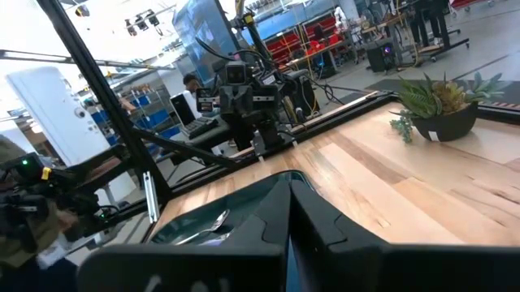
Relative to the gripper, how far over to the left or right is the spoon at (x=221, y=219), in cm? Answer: left: 9.0
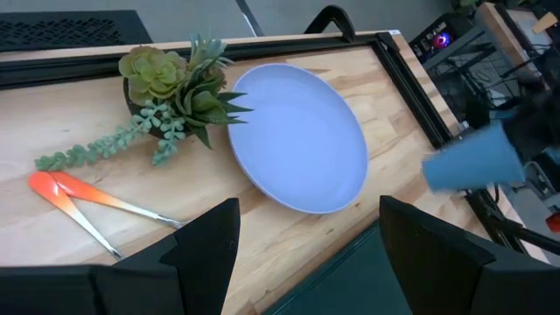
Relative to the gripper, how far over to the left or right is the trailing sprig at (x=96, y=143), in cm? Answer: left: 21.1
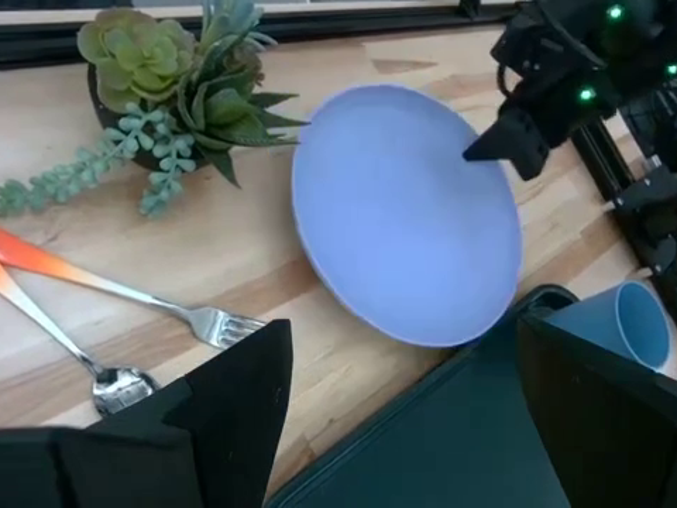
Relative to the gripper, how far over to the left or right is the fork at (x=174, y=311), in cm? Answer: left: 14.0
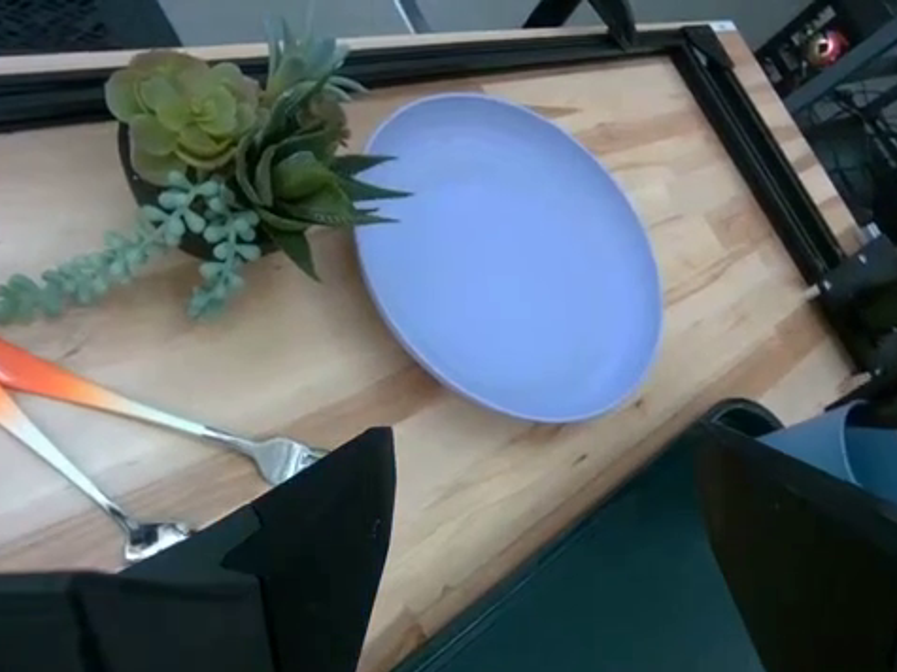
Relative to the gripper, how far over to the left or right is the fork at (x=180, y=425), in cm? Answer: left: 16.5
